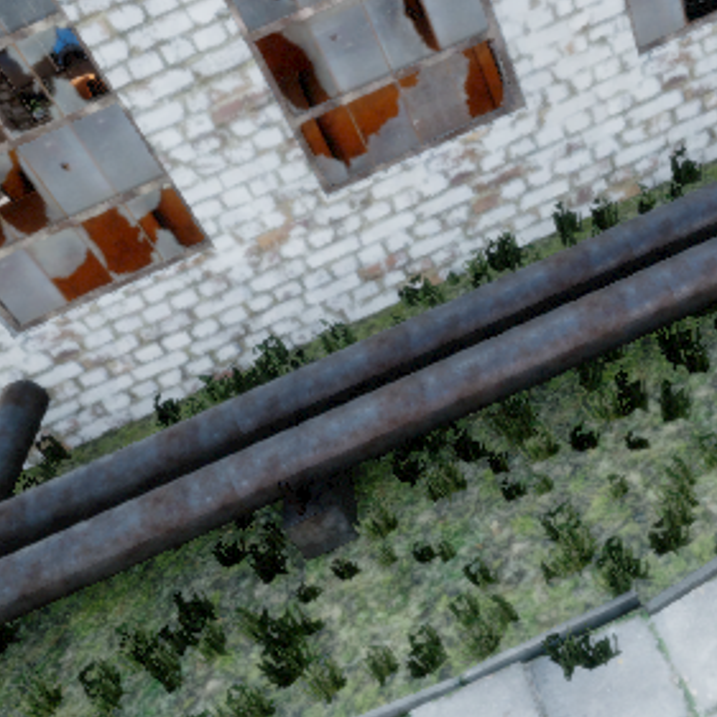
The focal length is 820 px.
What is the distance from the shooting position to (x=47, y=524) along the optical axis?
9.05 meters

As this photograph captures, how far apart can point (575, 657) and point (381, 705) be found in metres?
1.65

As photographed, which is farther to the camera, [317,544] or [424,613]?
[317,544]

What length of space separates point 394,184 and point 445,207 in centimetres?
77

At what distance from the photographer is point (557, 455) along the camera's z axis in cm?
781

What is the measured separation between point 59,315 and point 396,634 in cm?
702

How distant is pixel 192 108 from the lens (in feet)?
34.3

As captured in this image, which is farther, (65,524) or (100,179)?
(100,179)

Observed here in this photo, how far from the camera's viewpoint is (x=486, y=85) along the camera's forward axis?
13.3m

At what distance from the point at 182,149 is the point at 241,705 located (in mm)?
6708

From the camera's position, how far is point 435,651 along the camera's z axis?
6.54 metres

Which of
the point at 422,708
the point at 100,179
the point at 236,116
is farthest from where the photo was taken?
the point at 100,179

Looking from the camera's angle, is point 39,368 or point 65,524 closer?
point 65,524

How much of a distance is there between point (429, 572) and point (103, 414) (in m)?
6.66

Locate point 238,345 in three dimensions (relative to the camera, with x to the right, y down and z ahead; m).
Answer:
(-1.56, -0.15, 12.07)

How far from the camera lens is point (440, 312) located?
27.6 feet

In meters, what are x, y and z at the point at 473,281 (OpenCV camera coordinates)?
(1.56, -0.98, 10.58)

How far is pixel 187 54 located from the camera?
1016cm

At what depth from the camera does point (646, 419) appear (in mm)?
7610

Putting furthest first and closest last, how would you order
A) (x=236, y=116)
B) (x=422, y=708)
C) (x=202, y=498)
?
(x=236, y=116)
(x=202, y=498)
(x=422, y=708)

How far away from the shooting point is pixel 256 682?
7349 mm

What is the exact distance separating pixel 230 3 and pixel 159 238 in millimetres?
4977

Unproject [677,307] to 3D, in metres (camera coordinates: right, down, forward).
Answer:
(2.97, -0.47, 7.15)
